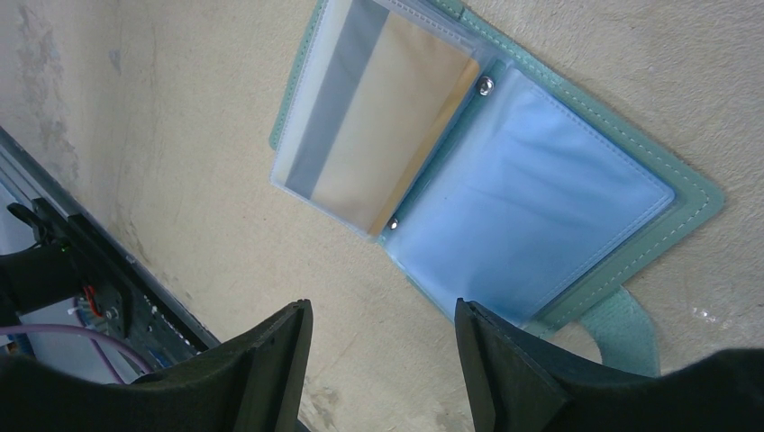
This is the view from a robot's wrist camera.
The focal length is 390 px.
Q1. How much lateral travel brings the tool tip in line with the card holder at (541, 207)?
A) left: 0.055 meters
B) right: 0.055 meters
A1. B

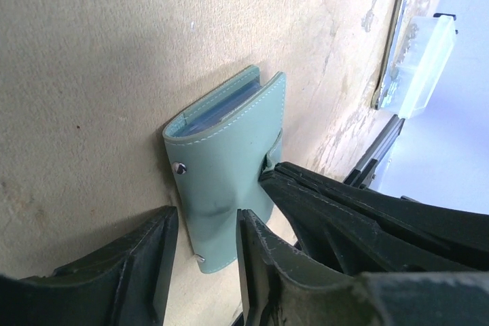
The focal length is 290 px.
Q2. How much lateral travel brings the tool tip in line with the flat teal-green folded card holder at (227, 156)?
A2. Right: 0.011 meters.

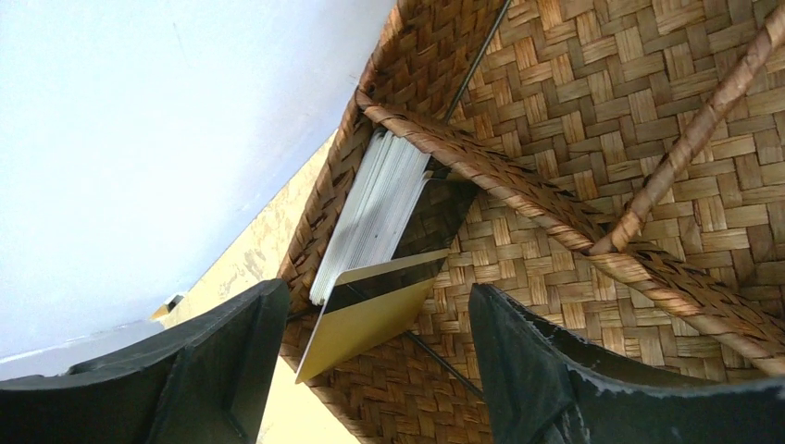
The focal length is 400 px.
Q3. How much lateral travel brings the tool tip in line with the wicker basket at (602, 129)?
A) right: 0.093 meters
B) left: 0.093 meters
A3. A

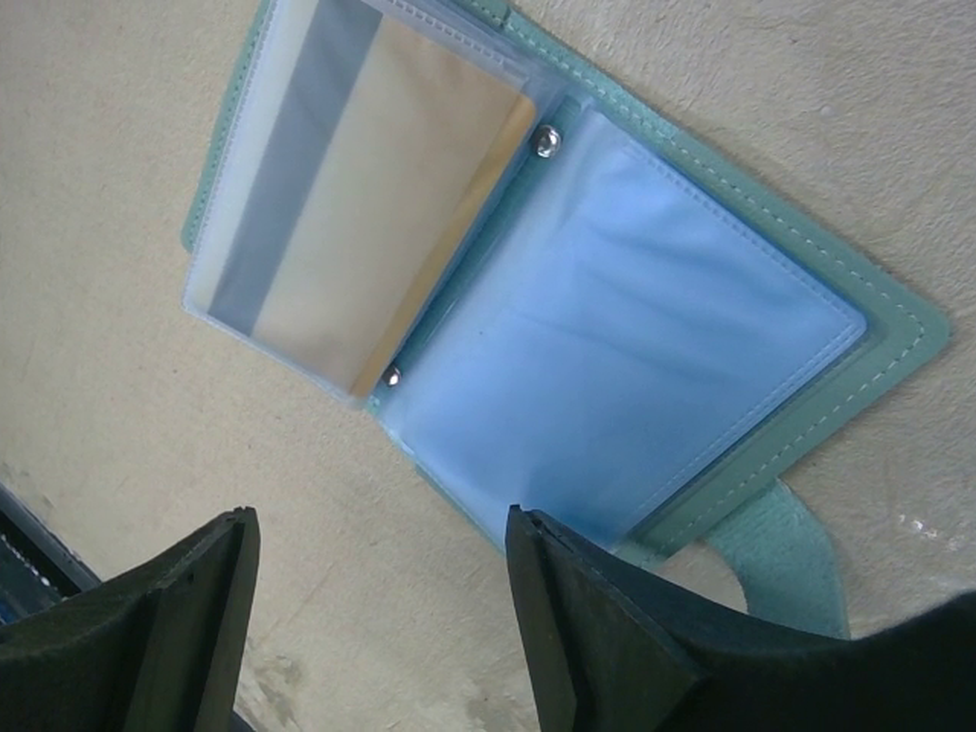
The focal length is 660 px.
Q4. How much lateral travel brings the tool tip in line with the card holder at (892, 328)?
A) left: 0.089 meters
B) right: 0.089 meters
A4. B

